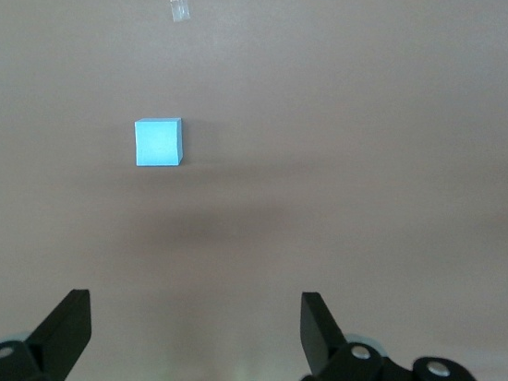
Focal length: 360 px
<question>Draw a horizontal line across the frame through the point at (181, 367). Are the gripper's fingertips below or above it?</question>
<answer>above</answer>
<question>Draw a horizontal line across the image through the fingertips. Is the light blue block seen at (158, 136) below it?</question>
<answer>no</answer>
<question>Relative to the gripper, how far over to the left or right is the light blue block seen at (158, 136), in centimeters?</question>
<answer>left: 7.3 cm</answer>
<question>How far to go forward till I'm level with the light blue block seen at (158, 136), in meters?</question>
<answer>around 0.326 m</answer>
